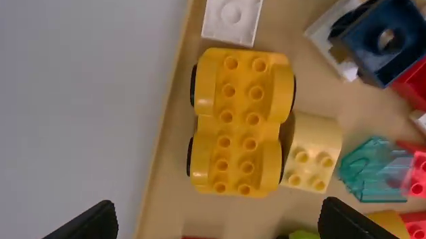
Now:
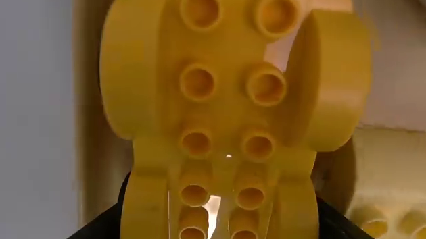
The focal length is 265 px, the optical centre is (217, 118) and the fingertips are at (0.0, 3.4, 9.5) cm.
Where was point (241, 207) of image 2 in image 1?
[245, 149]
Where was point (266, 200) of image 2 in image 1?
[257, 146]
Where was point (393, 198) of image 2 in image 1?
[310, 145]
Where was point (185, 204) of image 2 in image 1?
[220, 148]
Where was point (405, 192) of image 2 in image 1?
[315, 142]
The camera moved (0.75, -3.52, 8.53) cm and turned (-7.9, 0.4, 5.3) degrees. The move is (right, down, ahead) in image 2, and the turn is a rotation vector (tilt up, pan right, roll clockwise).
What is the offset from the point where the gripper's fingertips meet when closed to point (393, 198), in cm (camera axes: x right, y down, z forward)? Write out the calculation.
Same point in image 1: (310, 145)
Lens distortion: small
With the camera's turn undone = (310, 145) rotated by (7.9, -0.4, -5.3) degrees = (308, 100)
Parallax in y = 100 - 198 = -98 px
Pixels from centre = 100 - 118 = -18 px
Depth = (focal length * move down - pixels from centre * move ahead) / parallax = (265 * (-3.52) - (-18) * 8.53) / (-98) = (-932.8 - (-153.54)) / (-98) = -779.26 / (-98) = 8.0 cm
Right of the camera = (x - centre x) * depth / focal length = (393 - 217) * 8.0 / 265 = 5.3 cm
Down from the camera = (y - centre y) * depth / focal length = (198 - 118) * 8.0 / 265 = 2.4 cm
Offset = (right, down, depth) - fingertips = (5.3, 2.4, 8.0) - (0.0, 3.4, 9.5) = (5.3, -1.0, -1.5) cm
Would closing now pinch that exact spot? no
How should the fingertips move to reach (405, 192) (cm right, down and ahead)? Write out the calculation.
Same point in image 1: (315, 142)
Lens distortion: small
With the camera's turn undone = (315, 142) rotated by (7.9, -0.4, -5.3) degrees = (313, 96)
Parallax in y = 96 - 192 = -96 px
Pixels from centre = 96 - 118 = -22 px
Depth = (focal length * move down - pixels from centre * move ahead) / parallax = (265 * (-3.52) - (-22) * 8.53) / (-96) = (-932.8 - (-187.66)) / (-96) = -745.14 / (-96) = 7.8 cm
Right of the camera = (x - centre x) * depth / focal length = (405 - 217) * 7.8 / 265 = 5.5 cm
Down from the camera = (y - centre y) * depth / focal length = (192 - 118) * 7.8 / 265 = 2.2 cm
Offset = (right, down, depth) - fingertips = (5.5, 2.2, 7.8) - (0.0, 3.4, 9.5) = (5.5, -1.2, -1.7) cm
Would closing now pinch that exact spot? no
